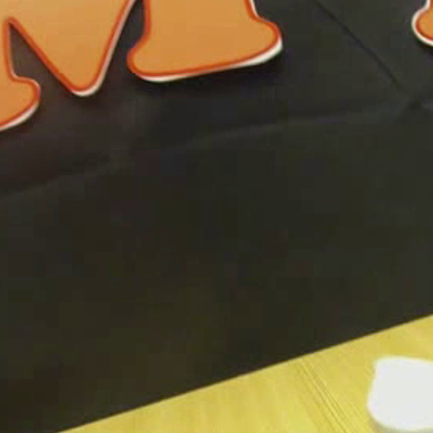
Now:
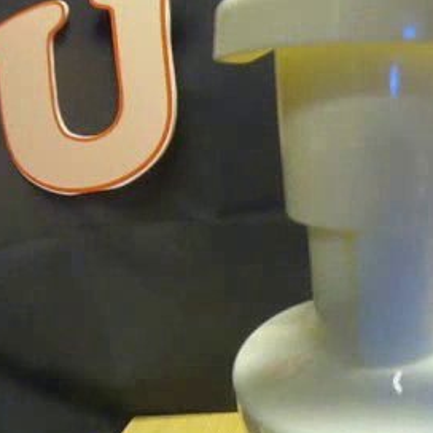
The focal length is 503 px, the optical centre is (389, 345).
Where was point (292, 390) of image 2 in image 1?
moved
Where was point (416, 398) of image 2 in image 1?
moved
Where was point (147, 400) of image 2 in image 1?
out of view
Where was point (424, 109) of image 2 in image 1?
moved
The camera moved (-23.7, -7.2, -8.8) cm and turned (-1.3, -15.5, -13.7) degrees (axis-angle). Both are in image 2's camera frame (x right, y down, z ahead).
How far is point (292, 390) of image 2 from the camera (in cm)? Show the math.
In image 1: it moved, so can't triangulate
Depth by eye ≈ 7.8 cm
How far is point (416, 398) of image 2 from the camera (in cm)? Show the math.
In image 1: it moved, so can't triangulate
Depth by eye ≈ 7.5 cm
